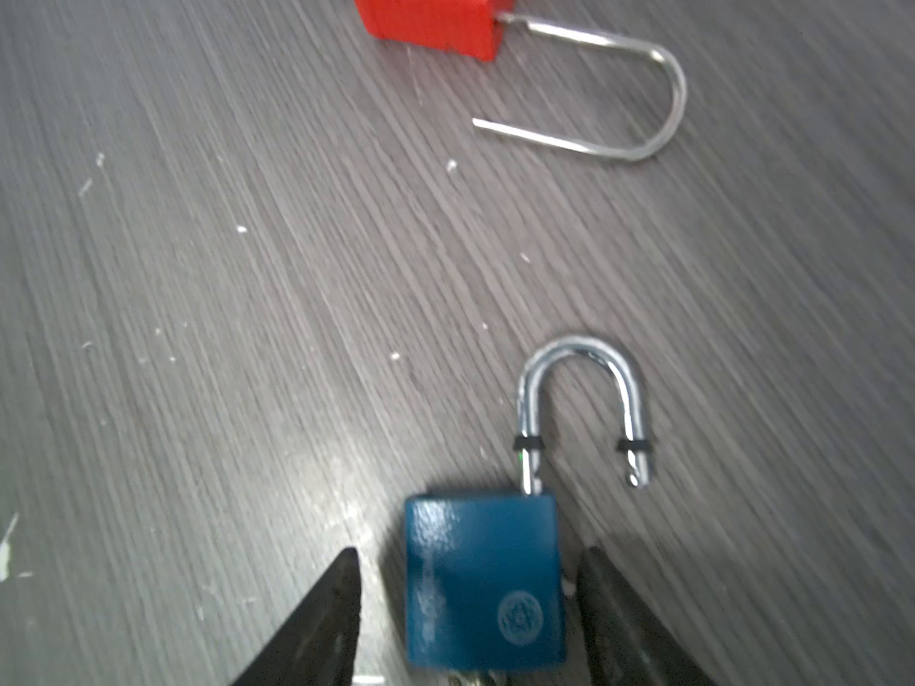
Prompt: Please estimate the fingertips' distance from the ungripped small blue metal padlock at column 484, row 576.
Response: 0.5 centimeters.

